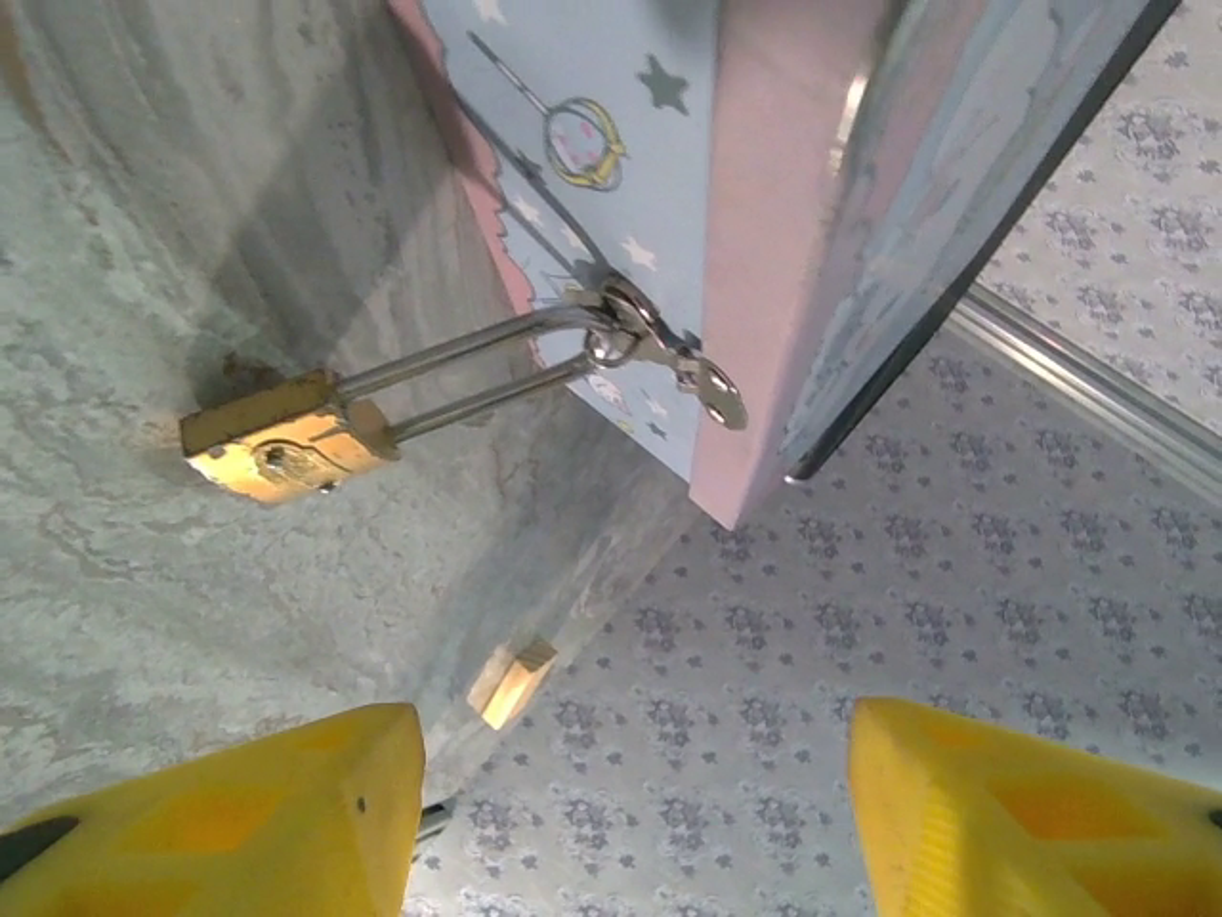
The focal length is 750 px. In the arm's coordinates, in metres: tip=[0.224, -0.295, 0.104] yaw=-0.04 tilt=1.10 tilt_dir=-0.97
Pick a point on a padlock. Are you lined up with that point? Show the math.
Padlock: at (287, 444)
Going straight down, the gripper lands at: (175, 333)
Offset right in the image ≈ -0.001 m
Offset up in the image ≈ -0.015 m
Image right, in the arm's axes = (cos(yaw), sin(yaw)) = (cos(-0.04), sin(-0.04)) = (0.999, -0.040)
Image up, in the arm's axes = (-sin(yaw), cos(yaw)) = (0.040, 0.999)
Move = offset right * image right + offset up * image up = -0.001 * (0.999, -0.040) + (-0.015) * (0.040, 0.999) = (-0.002, -0.015) m
Goal = tip + move = (0.224, -0.295) + (-0.002, -0.015) = (0.222, -0.310) m
Length of the move = sqrt((-0.002)^2 + (-0.015)^2) = 0.015 m
Lined up (within 0.02 m)? 0.015 < 0.02, so yes
